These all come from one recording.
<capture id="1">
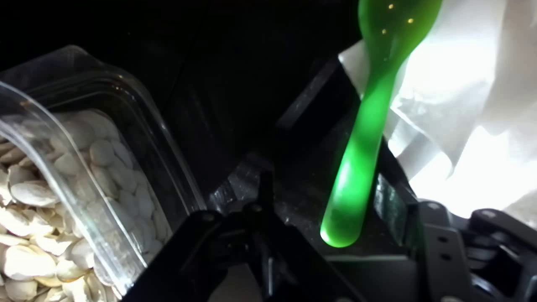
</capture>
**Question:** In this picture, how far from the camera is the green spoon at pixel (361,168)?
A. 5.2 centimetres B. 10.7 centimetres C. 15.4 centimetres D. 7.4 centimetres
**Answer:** C.

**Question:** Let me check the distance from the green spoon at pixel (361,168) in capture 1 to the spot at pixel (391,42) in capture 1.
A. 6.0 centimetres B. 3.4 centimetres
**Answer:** A.

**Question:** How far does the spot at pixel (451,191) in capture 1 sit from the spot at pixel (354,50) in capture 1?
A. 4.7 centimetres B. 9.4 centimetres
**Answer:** B.

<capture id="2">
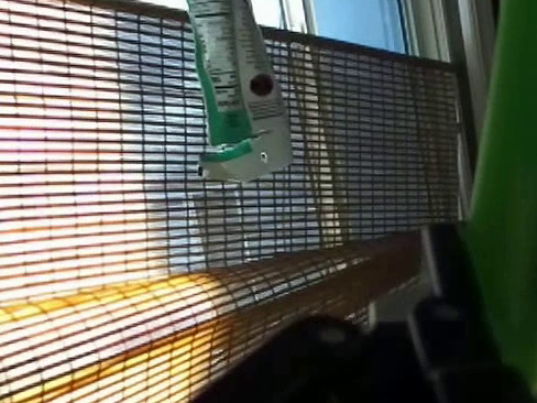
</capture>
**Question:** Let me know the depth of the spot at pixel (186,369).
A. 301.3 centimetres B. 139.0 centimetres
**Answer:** B.

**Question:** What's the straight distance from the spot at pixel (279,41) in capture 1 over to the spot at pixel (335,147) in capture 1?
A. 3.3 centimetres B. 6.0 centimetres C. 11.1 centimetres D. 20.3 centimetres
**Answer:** B.

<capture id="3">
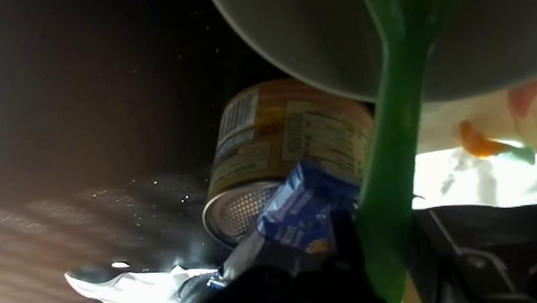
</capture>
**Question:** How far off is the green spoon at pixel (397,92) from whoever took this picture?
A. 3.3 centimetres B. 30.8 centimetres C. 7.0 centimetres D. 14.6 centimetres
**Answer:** D.

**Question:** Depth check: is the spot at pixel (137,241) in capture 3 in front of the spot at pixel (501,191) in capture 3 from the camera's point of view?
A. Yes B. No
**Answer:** B.

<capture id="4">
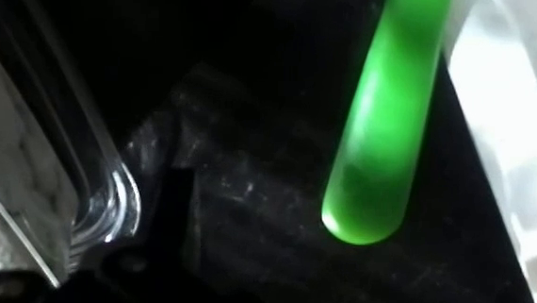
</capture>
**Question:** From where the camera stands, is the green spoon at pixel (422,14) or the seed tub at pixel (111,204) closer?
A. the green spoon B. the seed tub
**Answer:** A.

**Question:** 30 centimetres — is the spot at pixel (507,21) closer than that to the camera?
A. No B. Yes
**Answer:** B.

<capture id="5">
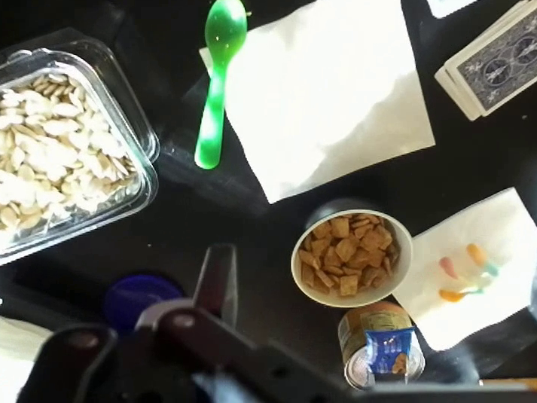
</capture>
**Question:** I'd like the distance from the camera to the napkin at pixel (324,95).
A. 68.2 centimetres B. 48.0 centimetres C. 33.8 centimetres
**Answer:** B.

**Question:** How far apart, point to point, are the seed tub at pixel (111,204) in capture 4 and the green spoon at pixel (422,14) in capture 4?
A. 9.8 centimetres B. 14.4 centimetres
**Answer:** A.

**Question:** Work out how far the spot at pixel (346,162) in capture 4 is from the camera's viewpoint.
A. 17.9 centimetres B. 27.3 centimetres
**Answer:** A.

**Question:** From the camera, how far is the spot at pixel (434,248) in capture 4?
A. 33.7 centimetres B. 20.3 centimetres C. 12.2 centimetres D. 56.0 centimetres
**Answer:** B.

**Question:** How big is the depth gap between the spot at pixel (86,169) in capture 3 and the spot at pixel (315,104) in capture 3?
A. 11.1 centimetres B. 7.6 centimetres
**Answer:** A.

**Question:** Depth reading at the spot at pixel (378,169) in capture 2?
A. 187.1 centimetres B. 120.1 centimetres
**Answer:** A.

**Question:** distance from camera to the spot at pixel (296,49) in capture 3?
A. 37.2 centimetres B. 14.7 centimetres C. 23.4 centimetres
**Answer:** B.

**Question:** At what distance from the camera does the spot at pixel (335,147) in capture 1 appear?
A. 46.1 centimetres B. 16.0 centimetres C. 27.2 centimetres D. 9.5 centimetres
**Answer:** B.

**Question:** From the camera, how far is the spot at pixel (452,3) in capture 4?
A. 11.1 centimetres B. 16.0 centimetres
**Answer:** B.

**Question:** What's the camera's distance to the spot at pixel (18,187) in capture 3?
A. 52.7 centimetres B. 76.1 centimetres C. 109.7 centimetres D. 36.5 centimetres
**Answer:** D.

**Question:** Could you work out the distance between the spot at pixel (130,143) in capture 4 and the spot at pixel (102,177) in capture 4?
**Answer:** 1.2 centimetres

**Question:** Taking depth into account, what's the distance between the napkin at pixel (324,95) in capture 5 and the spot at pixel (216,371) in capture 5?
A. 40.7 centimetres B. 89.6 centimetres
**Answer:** A.

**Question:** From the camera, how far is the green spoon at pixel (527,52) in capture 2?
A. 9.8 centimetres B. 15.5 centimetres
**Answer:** B.

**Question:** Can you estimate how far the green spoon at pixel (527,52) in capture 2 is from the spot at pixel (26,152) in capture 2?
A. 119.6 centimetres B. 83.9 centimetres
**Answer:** A.

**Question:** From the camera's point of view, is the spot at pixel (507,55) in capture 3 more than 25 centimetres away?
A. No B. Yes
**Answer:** A.

